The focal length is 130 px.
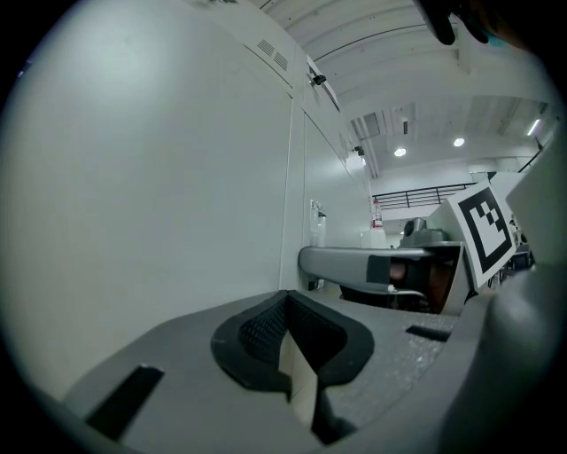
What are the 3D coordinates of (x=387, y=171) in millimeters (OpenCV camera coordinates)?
(4895, -2570, 5154)

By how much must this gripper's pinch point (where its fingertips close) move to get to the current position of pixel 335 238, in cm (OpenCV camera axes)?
(7.2, -3.4, 9.1)

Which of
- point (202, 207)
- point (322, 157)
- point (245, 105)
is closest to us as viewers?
point (202, 207)

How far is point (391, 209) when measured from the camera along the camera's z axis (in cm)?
496.9

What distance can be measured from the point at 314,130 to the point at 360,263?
20.8 centimetres

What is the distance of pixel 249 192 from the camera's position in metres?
0.085

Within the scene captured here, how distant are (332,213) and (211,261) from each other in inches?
7.17

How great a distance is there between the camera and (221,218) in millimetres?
69

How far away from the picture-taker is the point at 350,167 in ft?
1.166

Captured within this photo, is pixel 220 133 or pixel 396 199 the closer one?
pixel 220 133

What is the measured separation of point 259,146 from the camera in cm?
9.4

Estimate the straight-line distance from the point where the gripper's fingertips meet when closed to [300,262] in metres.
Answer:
0.024

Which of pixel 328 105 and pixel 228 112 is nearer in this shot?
pixel 228 112

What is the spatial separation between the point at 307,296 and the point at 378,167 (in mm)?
7189

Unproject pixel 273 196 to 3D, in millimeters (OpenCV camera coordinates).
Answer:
(-8, -23, 103)

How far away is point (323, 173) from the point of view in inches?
7.51

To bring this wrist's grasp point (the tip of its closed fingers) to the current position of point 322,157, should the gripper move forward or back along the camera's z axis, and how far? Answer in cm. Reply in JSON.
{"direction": "forward", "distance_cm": 8.6}

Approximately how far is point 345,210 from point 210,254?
0.256m

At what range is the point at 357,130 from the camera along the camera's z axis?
352.9 cm

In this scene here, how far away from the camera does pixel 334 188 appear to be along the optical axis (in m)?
0.219

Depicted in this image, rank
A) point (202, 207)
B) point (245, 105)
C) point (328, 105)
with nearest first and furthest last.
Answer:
point (202, 207) < point (245, 105) < point (328, 105)

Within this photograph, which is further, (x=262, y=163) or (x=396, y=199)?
(x=396, y=199)

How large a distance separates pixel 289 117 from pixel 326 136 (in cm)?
12.8

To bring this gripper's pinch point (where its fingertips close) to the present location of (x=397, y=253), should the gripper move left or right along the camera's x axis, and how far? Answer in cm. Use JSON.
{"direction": "right", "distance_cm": 6.7}

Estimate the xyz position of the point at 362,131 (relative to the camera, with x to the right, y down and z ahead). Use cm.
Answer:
(260.5, -312.1, 351.6)

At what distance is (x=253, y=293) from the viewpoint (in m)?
0.082

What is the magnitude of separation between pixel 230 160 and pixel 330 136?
261 millimetres
